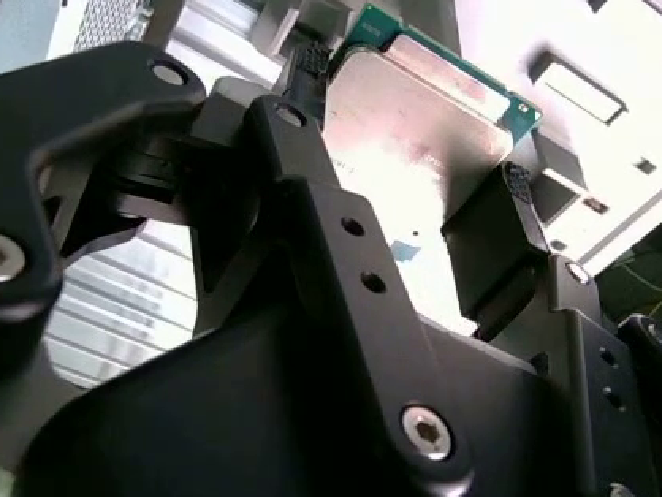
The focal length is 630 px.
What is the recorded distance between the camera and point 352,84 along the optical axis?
0.486 ft

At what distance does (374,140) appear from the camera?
0.15 meters

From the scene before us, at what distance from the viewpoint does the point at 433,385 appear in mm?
74

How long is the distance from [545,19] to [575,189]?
0.10 metres

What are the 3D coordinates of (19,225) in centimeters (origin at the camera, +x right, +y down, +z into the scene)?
(-3.4, -0.2, 6.9)

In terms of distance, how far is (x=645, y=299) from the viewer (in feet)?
5.17

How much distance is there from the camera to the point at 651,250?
1.47 meters

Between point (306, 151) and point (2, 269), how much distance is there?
0.06 m

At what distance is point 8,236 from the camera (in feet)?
0.22

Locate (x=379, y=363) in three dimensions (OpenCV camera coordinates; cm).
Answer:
(0.6, 1.3, 7.3)

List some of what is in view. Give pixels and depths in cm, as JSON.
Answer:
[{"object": "cpu", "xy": [422, 111], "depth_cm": 15.1}]

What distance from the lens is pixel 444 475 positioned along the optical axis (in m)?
0.07

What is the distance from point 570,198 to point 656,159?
7.9 centimetres

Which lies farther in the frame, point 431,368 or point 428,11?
point 428,11

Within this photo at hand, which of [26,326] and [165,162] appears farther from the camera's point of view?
[165,162]

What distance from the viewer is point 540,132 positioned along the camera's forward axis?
14.95 inches

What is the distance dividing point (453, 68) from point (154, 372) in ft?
0.37

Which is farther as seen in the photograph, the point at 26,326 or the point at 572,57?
the point at 572,57
